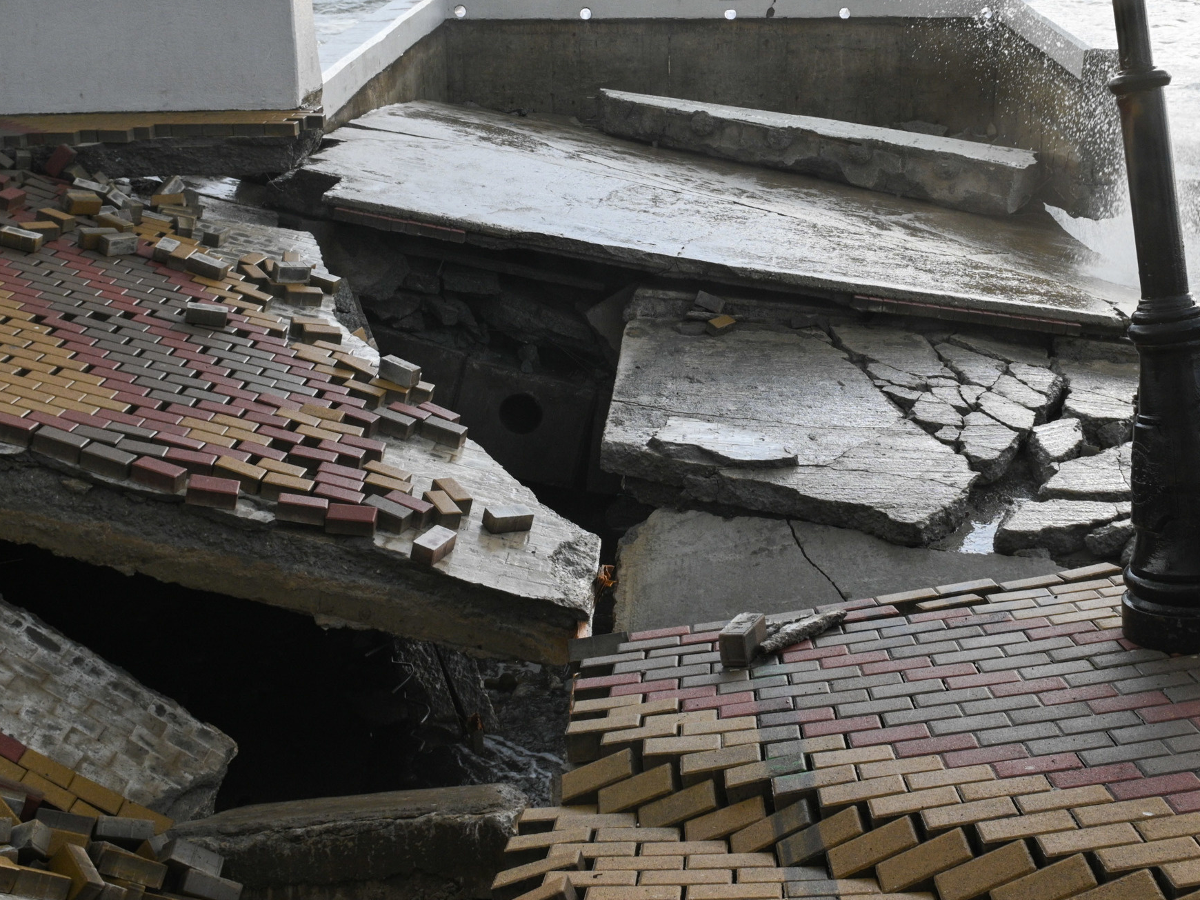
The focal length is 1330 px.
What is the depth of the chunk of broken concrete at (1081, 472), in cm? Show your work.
Opposite edges: (1040, 487), (1131, 488)
Physical span ≈ 36.1 cm
Span in the image = √((1131 - 1040)² + (488 - 487)²) = 91 px
Distance from the camera = focal length × physical span / span in the image = 1330 × 36.1 / 91 = 527.6 cm
